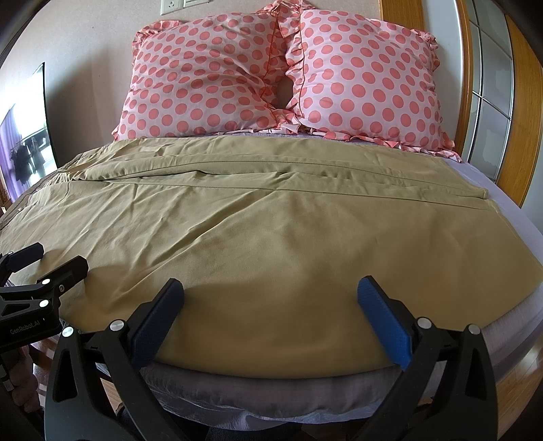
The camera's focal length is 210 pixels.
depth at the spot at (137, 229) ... 15.7 centimeters
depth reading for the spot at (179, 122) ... 38.7 centimeters
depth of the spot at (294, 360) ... 7.9 centimeters
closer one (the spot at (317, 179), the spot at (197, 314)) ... the spot at (197, 314)
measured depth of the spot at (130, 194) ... 20.9 centimeters
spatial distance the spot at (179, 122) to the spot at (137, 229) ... 32.8 centimeters
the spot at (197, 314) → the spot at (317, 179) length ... 17.0 centimeters
